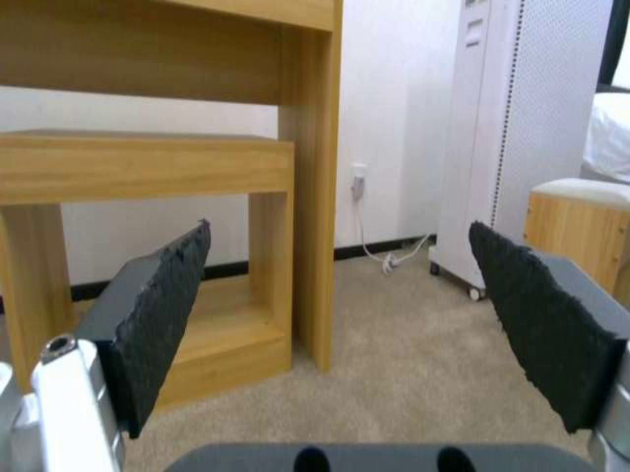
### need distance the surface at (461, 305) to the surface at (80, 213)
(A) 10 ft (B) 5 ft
B

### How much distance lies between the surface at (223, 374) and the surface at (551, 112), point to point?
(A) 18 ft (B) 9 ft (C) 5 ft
C

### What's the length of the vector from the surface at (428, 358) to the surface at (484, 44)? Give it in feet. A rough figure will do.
3 ft

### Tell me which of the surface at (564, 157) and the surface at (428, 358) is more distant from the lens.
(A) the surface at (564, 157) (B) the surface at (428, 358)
A

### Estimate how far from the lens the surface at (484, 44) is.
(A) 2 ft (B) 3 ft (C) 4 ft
C

